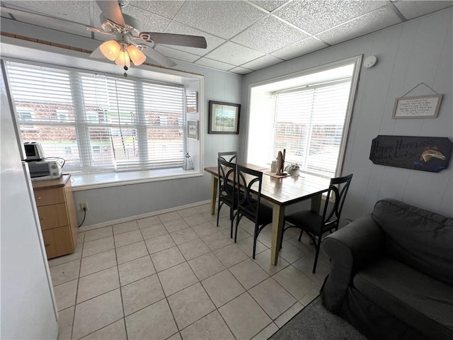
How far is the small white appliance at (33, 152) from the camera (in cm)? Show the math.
Endpoints: (24, 151), (43, 151)
True size ≈ 19.4 cm
Apparent size = 43 - 24 = 19 px
Focal length ≈ 190 px
Depth = focal length * true size / apparent size = 190 * 19.4 / 19 = 194.0 cm
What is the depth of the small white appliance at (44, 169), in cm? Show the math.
Endpoints: (29, 171), (61, 167)
True size ≈ 34.5 cm
Apparent size = sqrt((61 - 29)^2 + (171 - 167)^2) = 32 px
Depth = focal length * true size / apparent size = 190 * 34.5 / 32 = 204.8 cm
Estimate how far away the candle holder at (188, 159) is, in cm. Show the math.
Endpoints: (186, 151), (188, 170)
True size ≈ 34.2 cm
Apparent size = sqrt((188 - 186)^2 + (170 - 151)^2) = 19 px
Depth = focal length * true size / apparent size = 190 * 34.2 / 19 = 342.0 cm
